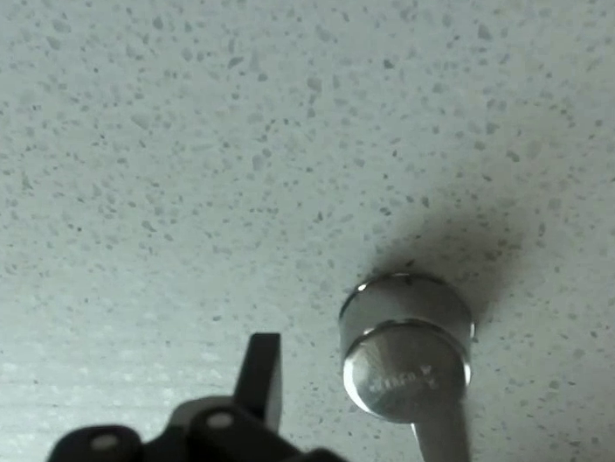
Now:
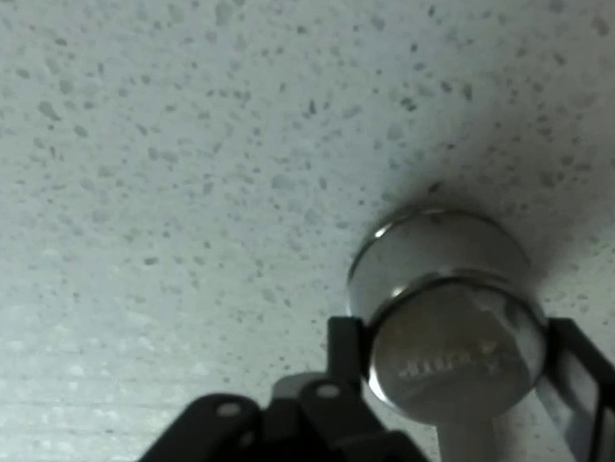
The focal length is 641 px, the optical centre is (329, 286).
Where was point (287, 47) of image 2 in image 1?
[300, 180]
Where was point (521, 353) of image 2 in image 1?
[464, 382]
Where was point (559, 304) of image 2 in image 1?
[511, 340]
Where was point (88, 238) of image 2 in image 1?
[174, 304]
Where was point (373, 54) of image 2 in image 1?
[358, 181]
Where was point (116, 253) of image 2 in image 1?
[193, 313]
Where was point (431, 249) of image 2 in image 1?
[403, 311]
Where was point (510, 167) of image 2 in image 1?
[462, 248]
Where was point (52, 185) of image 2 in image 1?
[150, 271]
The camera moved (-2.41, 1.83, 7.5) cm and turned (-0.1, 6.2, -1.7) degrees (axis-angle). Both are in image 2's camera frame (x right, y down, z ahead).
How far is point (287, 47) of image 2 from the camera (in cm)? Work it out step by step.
In image 1: (300, 180)
Lens distortion: small
With the camera's turn undone = (300, 180) rotated by (0.1, -6.2, 1.7) degrees = (233, 176)
Parallax in y = 176 - 47 = 129 px
Pixels from centre = 176 - 286 = -110 px
Depth = (focal length × move down - pixels from centre × move ahead) / parallax = (641 × 1.83 - (-110) × 7.5) / 129 = (1173.03 - (-825)) / 129 = 1998.03 / 129 = 15.5 cm
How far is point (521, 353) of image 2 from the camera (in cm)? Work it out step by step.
In image 1: (464, 382)
Lens distortion: small
With the camera's turn undone = (464, 382) rotated by (0.1, -6.2, 1.7) degrees = (390, 382)
Parallax in x = 390 - 521 = -131 px
Pixels from centre = 390 - 329 = 61 px
Depth = (focal length × move right - pixels from centre × move ahead) / parallax = (641 × (-2.41) - 61 × 7.5) / (-131) = (-1544.81 - 457.5) / (-131) = -2002.31 / (-131) = 15.3 cm
